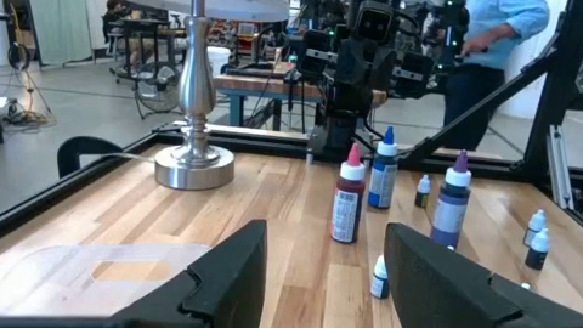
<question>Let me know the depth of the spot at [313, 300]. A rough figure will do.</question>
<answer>38 cm</answer>
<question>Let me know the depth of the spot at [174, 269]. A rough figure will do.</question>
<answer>41 cm</answer>
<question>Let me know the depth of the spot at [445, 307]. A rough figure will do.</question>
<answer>7 cm</answer>
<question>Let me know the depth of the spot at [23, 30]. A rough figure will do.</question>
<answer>412 cm</answer>
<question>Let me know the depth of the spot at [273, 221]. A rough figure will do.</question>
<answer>53 cm</answer>
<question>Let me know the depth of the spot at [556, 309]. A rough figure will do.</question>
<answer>6 cm</answer>
